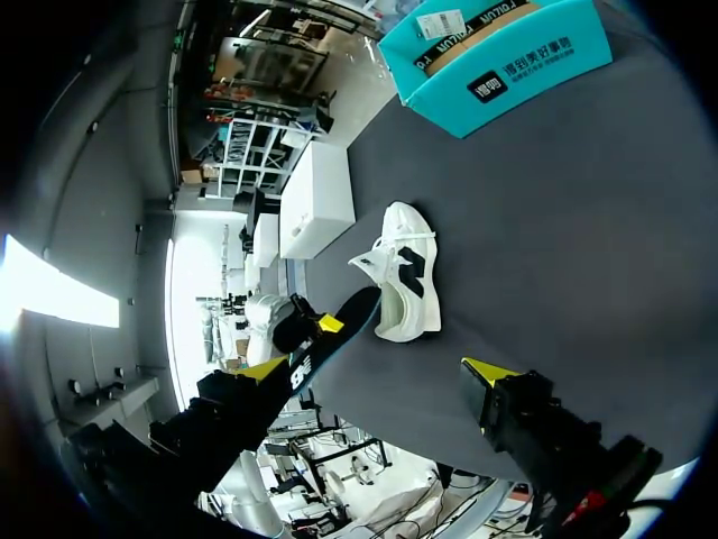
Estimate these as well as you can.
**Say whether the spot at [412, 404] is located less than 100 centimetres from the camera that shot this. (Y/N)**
Y

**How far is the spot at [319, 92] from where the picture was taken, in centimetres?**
334.6

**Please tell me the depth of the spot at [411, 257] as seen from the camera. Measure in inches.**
17.2

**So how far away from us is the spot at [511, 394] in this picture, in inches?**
2.4

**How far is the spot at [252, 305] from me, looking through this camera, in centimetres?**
56.4

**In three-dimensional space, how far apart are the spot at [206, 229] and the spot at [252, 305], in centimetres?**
469.7

